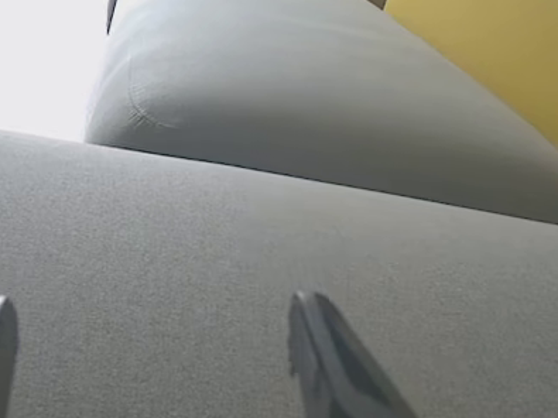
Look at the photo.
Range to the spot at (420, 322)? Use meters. 0.375m
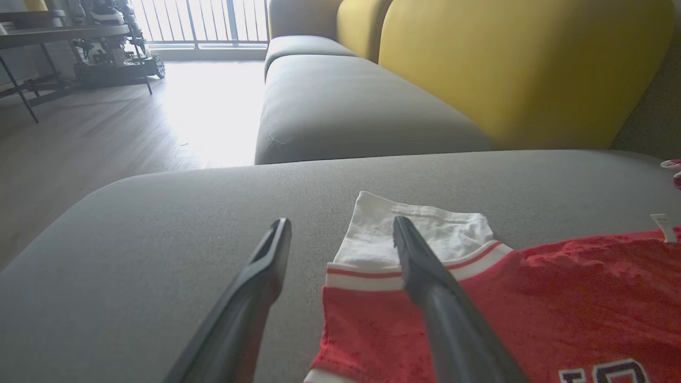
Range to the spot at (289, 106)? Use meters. 0.670m
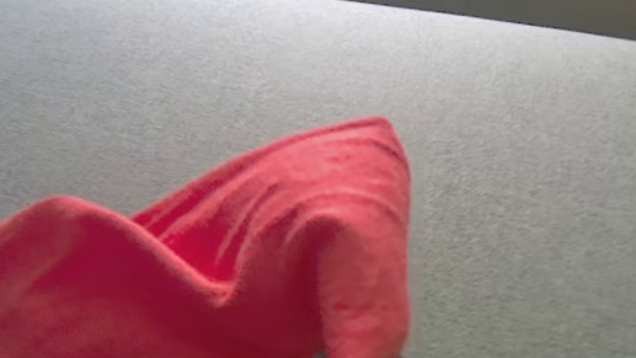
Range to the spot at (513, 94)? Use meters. 0.289m
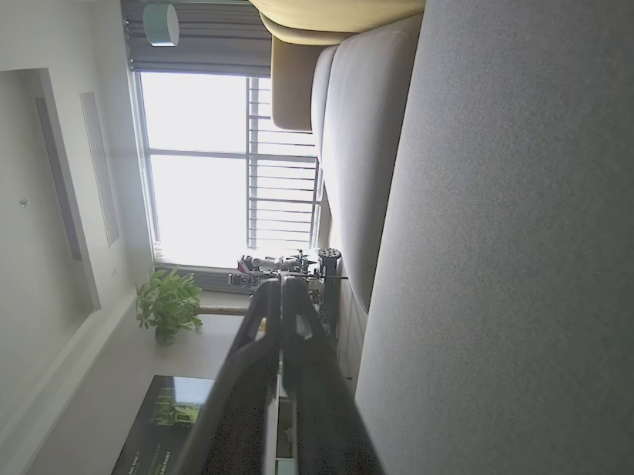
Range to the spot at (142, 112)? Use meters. 3.942m
